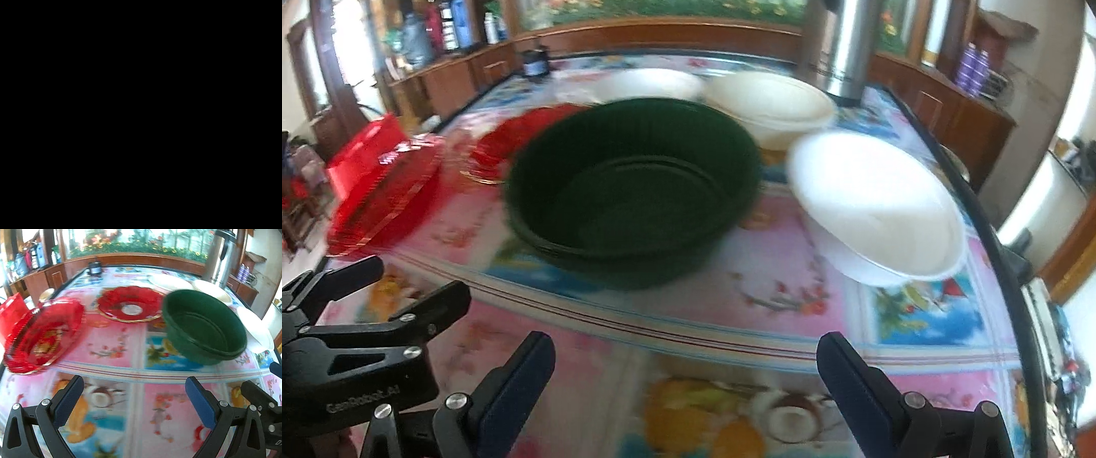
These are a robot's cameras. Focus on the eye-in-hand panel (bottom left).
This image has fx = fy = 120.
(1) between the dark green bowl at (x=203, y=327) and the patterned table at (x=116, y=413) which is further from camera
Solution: the dark green bowl
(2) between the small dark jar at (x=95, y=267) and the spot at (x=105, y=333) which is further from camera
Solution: the small dark jar at (x=95, y=267)
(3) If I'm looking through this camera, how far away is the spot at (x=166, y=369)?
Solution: about 18.5 cm
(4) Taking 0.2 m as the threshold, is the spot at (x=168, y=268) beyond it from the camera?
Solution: yes
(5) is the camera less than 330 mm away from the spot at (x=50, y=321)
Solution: yes
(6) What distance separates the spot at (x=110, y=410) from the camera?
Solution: about 13.8 cm
